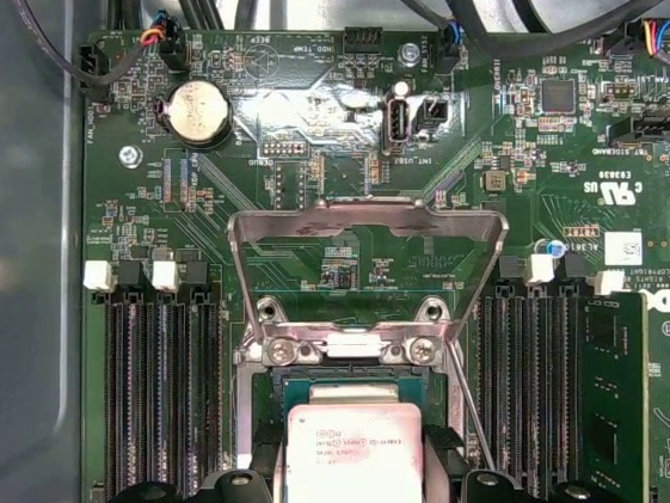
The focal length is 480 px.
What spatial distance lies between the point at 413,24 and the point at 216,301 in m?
0.124

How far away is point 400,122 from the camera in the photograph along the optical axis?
15.1cm

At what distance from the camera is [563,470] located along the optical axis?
0.158m

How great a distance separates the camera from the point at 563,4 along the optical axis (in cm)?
18.1

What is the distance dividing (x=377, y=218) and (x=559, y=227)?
0.063 m

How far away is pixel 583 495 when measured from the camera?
0.338 feet

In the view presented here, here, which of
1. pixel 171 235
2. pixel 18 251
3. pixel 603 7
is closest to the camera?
pixel 18 251

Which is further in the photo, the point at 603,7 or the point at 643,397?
the point at 603,7

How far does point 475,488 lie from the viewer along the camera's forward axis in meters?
0.106

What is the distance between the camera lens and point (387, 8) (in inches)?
7.04

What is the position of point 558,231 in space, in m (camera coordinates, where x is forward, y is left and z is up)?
(0.165, -0.077, 0.007)

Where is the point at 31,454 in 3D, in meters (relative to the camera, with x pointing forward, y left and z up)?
(0.133, 0.088, -0.059)

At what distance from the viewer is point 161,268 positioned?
0.141 metres

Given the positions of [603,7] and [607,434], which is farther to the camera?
[603,7]

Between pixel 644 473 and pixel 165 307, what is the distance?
14.9 centimetres

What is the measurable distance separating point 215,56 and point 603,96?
0.136 m

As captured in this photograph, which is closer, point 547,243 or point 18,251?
point 18,251

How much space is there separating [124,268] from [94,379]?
0.143 ft

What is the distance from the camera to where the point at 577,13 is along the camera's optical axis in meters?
0.182

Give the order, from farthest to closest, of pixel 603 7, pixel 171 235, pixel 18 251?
1. pixel 603 7
2. pixel 171 235
3. pixel 18 251

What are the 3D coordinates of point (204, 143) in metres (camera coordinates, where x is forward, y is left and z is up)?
(0.157, 0.043, 0.036)

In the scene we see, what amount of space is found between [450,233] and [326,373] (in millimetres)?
63

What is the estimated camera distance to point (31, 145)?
13.4 centimetres
